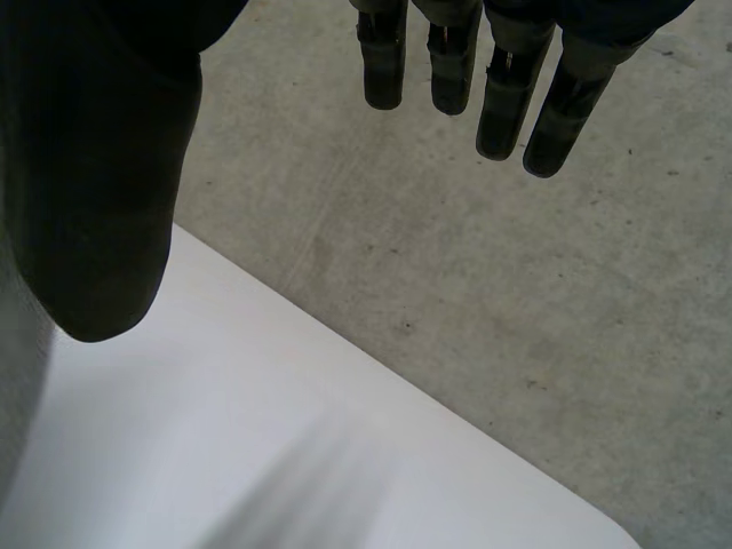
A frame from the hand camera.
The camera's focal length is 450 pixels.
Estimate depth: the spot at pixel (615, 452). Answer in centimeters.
62.6 cm.
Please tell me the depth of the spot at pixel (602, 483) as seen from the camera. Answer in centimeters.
63.8 cm.
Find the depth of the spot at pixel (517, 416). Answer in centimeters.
66.5 cm.
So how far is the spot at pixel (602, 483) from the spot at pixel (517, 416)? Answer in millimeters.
145 mm.
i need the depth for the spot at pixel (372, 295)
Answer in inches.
28.1 in.
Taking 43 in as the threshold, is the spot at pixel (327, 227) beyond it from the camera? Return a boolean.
False
